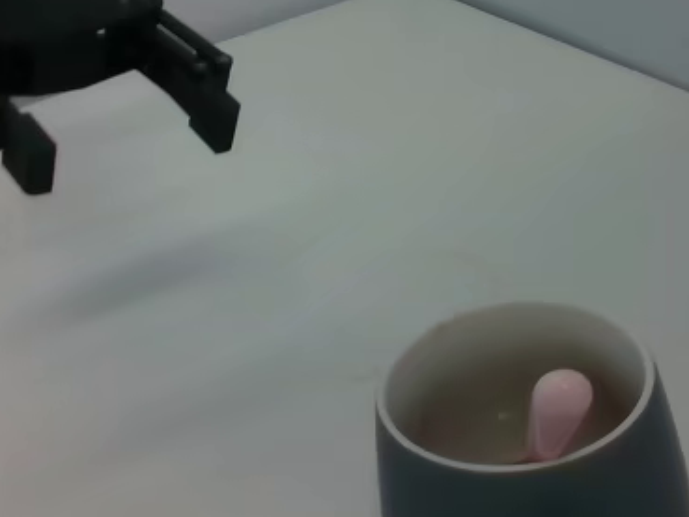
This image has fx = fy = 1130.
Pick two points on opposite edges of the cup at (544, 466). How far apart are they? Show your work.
Physical size ~ 8.9 cm
Edges: (378, 466), (686, 466)
Apparent size = 686 - 378 = 308 px
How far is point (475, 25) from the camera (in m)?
0.837
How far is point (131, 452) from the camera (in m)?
0.462
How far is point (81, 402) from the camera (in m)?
0.500
